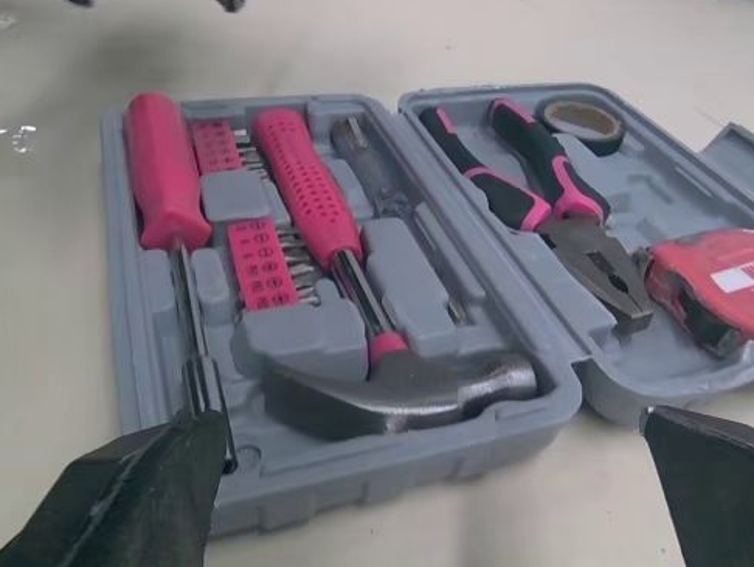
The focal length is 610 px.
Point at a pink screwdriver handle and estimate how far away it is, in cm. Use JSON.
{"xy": [159, 151], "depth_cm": 21.8}
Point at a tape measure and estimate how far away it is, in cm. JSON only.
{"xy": [734, 285], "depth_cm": 20.6}
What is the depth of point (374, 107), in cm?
27.2
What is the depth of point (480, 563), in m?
0.15
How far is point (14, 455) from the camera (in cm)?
15.9
